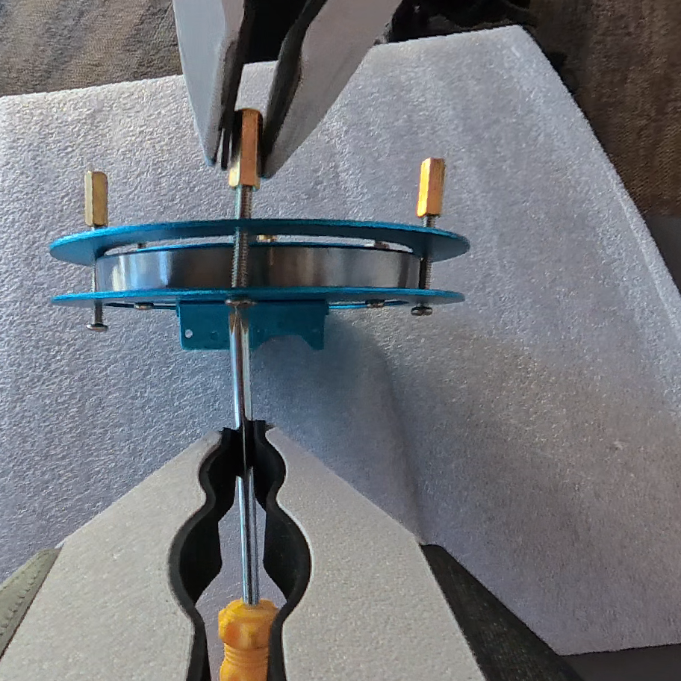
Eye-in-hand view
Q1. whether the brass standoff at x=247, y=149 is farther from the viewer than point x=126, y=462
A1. nope

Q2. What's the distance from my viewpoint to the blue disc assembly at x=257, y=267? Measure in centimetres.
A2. Its depth is about 13.2 centimetres.

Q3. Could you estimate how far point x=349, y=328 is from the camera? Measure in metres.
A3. Close to 0.244 metres.

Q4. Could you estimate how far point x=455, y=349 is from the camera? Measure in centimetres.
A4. 23.9 centimetres or so.

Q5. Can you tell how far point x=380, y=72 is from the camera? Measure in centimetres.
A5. I'd say 33.7 centimetres.

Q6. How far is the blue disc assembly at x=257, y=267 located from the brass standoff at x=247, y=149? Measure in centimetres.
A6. It comes to 2.7 centimetres.

